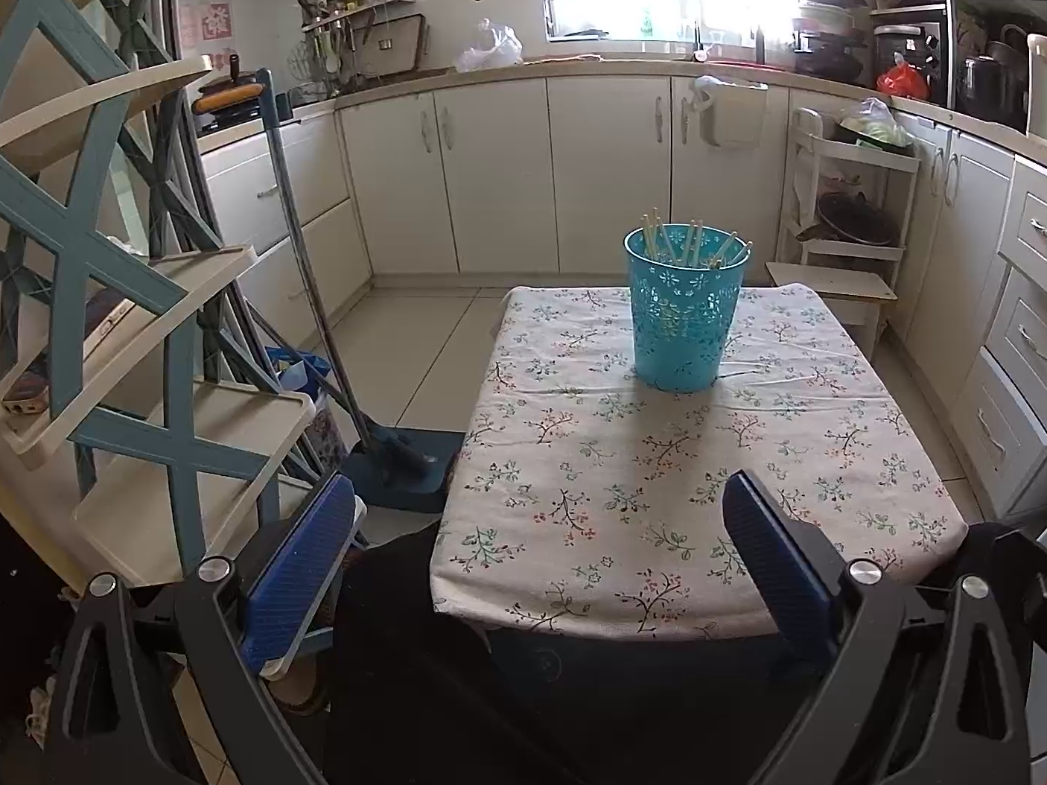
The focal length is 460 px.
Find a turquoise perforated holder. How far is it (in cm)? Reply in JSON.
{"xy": [681, 310], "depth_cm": 43.7}
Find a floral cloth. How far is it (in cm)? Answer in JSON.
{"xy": [689, 479], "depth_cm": 39.8}
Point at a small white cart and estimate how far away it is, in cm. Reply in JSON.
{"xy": [857, 249], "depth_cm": 105.5}
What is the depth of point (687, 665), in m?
0.58
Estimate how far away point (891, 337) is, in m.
1.13
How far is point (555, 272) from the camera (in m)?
1.59
